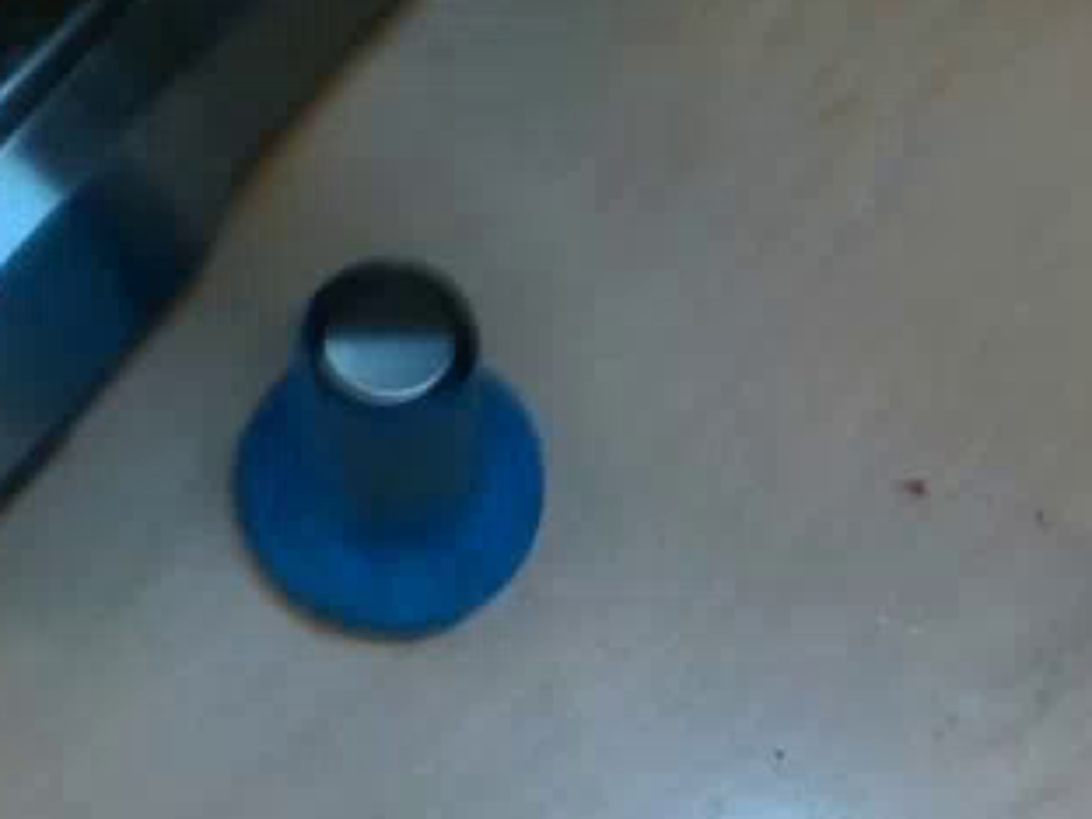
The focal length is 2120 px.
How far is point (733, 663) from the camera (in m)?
0.351
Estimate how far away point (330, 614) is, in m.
0.340
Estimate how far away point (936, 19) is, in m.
0.378
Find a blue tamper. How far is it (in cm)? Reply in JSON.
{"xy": [386, 460], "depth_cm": 29.9}
